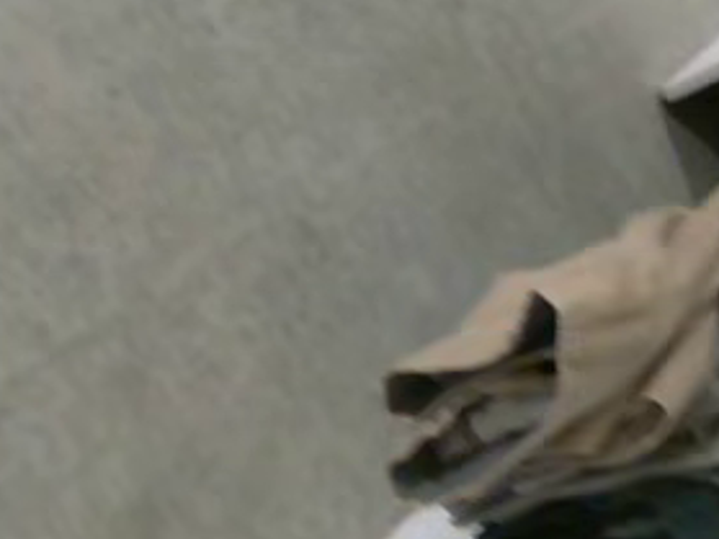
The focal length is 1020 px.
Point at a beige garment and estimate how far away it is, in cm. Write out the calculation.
Pixel: (640, 303)
Opposite edges: (581, 253), (665, 438)
Size in pixels = √((665 − 581)² + (438 − 253)²) = 203 px
Physical size ≈ 10.0 cm
Depth = focal length × physical size ÷ size in pixels = 1020 × 10.0 ÷ 203 = 50.2 cm
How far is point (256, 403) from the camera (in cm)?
86.4
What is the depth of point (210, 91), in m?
0.949
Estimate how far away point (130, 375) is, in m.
0.782
